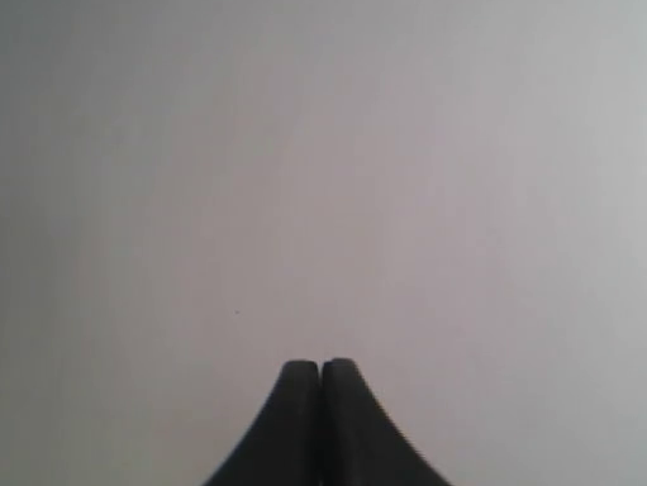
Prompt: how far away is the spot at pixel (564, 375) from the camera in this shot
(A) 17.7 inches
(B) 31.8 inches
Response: (B)

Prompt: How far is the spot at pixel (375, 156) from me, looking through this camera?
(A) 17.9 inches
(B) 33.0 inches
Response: (B)

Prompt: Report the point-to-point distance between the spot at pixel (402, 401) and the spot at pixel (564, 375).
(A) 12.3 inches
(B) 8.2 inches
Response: (B)

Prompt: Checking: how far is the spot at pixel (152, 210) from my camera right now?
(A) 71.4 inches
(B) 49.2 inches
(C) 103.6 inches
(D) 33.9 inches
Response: (D)

